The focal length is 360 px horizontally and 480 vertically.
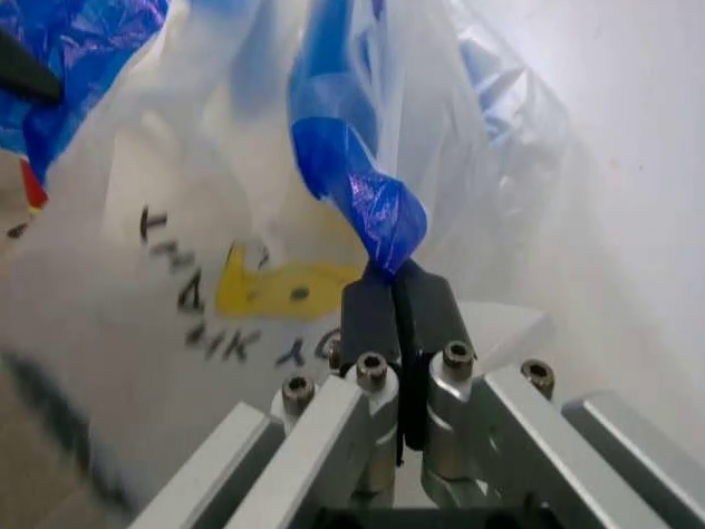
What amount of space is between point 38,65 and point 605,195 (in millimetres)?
386

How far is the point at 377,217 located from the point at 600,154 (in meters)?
0.277

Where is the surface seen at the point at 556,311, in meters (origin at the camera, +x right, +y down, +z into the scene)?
(0.197, 0.034, 0.348)

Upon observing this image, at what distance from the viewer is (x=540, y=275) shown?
347 mm

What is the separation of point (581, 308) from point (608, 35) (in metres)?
0.177

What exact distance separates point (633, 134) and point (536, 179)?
0.076 metres

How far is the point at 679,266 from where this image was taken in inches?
11.68

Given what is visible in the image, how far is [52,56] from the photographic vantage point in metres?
0.153

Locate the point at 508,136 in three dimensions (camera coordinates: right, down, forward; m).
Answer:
(0.135, -0.083, 0.313)

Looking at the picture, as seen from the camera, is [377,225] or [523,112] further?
[523,112]

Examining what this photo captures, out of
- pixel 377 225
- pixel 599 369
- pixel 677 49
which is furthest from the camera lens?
pixel 599 369

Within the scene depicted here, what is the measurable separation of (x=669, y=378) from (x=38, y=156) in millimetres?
462

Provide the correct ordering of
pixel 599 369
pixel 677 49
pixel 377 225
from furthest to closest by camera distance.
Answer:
pixel 599 369, pixel 677 49, pixel 377 225

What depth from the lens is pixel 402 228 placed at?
12.8 centimetres

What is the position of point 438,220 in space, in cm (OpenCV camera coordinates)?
(8.1, -3.1, 34.2)

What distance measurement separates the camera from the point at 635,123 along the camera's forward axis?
0.291 m

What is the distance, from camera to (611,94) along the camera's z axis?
295 mm

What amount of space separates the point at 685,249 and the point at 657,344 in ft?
0.217

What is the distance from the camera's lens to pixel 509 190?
0.317 m

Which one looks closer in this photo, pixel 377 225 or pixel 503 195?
pixel 377 225

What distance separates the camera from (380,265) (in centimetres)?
12.9

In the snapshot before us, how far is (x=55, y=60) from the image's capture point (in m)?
0.153

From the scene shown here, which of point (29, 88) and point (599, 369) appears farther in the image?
point (599, 369)
